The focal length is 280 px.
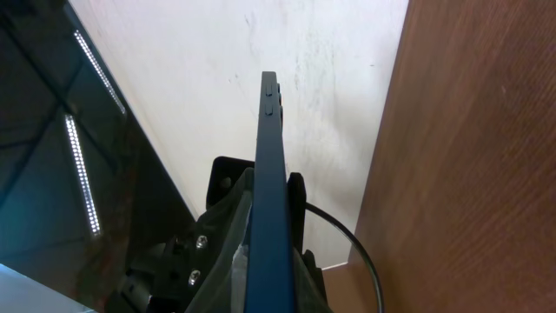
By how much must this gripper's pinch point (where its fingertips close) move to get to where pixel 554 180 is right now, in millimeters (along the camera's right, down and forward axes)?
(224, -15, 129)

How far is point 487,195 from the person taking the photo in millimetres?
293

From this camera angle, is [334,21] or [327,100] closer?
[334,21]

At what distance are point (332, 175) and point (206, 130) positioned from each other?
0.278 metres

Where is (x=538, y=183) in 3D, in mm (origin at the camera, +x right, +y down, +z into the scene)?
(223, 23, 237)

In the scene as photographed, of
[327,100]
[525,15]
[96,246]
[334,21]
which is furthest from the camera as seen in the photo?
[96,246]

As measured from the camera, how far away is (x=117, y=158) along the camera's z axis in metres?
2.004

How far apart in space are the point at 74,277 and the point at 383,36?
1934 millimetres

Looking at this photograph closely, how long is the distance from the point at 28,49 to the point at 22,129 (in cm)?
48.7

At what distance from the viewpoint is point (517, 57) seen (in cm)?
23.2

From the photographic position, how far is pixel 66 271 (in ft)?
5.066

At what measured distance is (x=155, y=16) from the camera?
1.010ft

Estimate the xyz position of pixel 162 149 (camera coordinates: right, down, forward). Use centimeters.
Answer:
(-17.7, -1.0, 44.3)

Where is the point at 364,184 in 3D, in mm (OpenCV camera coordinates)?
(198, 65, 627)

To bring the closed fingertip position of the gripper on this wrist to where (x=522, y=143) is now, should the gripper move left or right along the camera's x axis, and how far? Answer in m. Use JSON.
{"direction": "right", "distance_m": 0.215}

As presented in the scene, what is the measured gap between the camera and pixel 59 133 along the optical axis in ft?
5.639

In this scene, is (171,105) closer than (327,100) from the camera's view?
Yes

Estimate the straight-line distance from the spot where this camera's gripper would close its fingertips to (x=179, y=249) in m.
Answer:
0.103

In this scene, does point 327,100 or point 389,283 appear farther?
point 389,283

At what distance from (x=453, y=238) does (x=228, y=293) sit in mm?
394

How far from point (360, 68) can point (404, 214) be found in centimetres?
25.7

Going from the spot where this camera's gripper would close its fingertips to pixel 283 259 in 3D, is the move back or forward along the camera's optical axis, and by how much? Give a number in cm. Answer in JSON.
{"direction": "back", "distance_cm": 2.5}

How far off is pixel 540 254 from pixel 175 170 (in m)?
0.474

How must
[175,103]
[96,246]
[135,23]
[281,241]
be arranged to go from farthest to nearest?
[96,246] → [175,103] → [135,23] → [281,241]

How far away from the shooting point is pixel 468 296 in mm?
357

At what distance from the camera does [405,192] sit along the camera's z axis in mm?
462

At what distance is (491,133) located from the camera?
0.893 feet
